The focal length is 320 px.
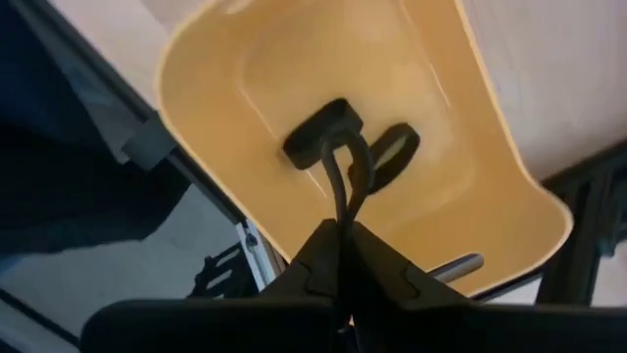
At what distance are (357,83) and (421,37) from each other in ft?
0.157

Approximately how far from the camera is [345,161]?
0.237 m

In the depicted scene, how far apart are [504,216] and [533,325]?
19.0 centimetres

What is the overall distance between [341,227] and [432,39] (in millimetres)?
151

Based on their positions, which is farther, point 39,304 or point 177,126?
point 39,304

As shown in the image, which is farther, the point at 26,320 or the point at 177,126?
the point at 26,320

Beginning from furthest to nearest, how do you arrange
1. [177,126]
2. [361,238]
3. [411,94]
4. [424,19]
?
1. [411,94]
2. [424,19]
3. [177,126]
4. [361,238]

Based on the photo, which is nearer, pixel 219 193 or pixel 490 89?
pixel 490 89

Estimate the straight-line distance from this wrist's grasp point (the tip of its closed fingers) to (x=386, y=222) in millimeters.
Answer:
156

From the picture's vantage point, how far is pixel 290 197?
21.4 centimetres

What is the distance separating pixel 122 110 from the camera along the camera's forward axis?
23.2 centimetres

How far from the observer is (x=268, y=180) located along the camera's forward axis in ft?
0.657

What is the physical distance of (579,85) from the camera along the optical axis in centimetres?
21.2

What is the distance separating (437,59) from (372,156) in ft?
0.242

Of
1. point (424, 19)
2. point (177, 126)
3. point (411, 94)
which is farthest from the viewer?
point (411, 94)

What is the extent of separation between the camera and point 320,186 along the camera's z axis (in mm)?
245

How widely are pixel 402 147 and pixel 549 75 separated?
10.7 centimetres

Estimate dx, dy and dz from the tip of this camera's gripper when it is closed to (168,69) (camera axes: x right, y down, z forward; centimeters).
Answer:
(-7.3, -6.5, 2.5)

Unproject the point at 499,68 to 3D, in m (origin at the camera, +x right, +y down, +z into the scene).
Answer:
(0.121, -0.072, 0.208)

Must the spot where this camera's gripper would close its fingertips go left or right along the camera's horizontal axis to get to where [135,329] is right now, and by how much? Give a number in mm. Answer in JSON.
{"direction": "left", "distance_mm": 31}

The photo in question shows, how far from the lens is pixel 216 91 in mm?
185

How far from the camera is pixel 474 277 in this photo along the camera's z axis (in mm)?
194

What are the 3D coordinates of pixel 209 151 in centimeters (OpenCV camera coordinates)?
(-5.3, -1.3, 16.0)

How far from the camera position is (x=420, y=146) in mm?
230

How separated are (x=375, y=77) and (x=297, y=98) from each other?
5.4 centimetres

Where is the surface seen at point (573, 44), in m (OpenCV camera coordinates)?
(0.164, -0.085, 0.201)

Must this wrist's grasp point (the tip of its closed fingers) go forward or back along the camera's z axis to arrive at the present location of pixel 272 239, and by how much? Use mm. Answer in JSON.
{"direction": "forward", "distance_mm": 61}
